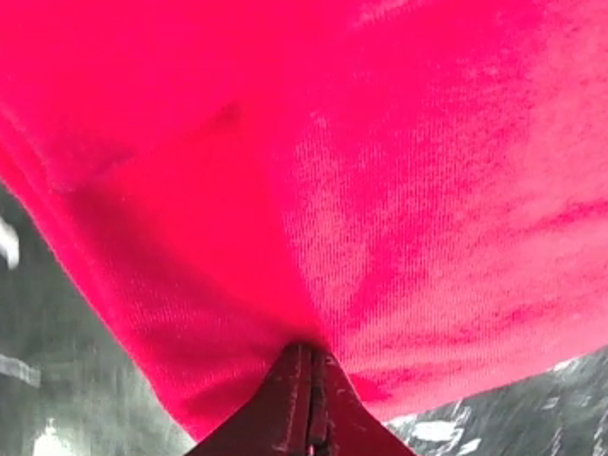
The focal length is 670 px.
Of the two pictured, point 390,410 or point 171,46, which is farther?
point 390,410

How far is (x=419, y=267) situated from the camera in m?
0.14

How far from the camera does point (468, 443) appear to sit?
0.623 feet

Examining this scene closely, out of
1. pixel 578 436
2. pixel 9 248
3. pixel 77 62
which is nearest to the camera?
pixel 77 62

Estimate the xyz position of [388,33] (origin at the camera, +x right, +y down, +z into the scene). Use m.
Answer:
(0.014, -0.031, 0.110)

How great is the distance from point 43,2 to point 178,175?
3.3cm

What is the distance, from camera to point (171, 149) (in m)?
0.11

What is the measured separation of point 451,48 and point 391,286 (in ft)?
0.16

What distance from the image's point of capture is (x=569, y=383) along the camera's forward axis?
18.4 centimetres

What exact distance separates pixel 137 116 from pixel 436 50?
50 mm

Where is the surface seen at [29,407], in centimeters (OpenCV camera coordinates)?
(-6.0, 3.9, 14.4)

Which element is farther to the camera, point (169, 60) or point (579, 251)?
point (579, 251)

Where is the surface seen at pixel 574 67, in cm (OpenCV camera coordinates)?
(4.9, -2.9, 12.0)

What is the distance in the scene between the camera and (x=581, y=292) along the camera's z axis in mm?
150

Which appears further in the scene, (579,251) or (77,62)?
(579,251)

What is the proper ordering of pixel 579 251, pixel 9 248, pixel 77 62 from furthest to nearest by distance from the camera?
pixel 579 251 → pixel 9 248 → pixel 77 62

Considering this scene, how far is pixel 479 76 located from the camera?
11.7 cm

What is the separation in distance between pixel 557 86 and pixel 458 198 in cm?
2.7

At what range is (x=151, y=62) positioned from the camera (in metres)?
0.10

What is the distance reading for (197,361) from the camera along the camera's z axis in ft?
0.45

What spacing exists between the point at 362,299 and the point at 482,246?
2.7 centimetres

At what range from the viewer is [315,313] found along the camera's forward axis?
0.446ft
